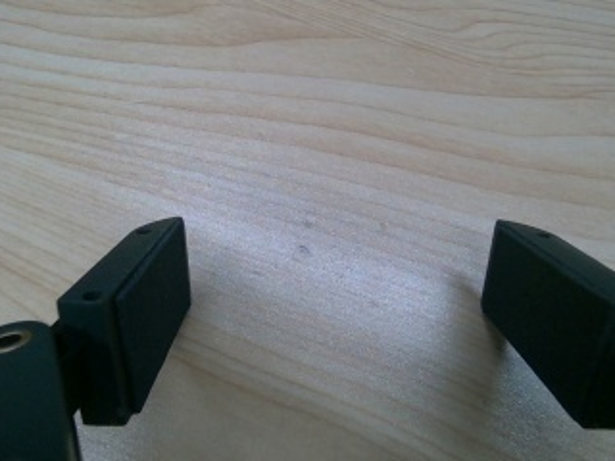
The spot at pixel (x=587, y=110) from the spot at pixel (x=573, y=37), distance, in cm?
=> 3.5 centimeters
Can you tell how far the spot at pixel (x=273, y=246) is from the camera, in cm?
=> The spot at pixel (x=273, y=246) sits about 11.1 centimeters away.
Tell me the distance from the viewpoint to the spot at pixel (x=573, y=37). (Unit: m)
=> About 0.152 meters from the camera.
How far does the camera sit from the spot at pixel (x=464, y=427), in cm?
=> Roughly 9.2 centimeters from the viewpoint.
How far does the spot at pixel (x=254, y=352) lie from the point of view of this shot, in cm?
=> It's roughly 9.8 centimeters from the lens.
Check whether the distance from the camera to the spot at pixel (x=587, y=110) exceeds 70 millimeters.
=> Yes
